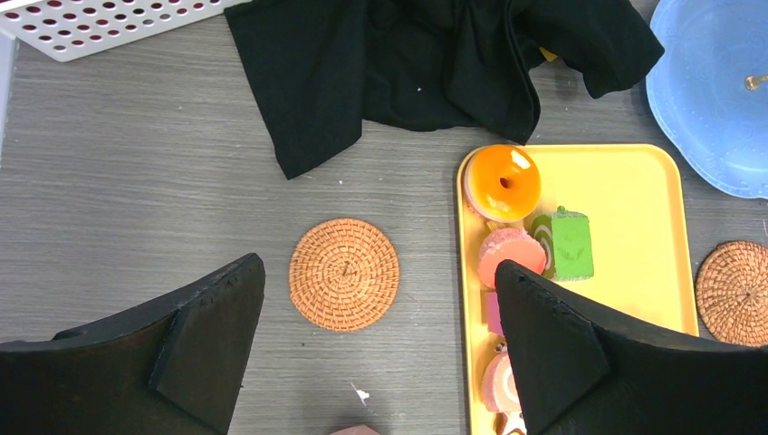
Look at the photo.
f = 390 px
Between saying the orange donut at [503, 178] is on the photo's right and saying it is on the photo's left, which is accurate, the first or the second? Format: JSON
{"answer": "the first"}

Measuring the gap starting at the orange donut and ending at the gripper, which direction would the ruler point, from the camera's view, left or right? Format: JSON
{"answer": "left"}

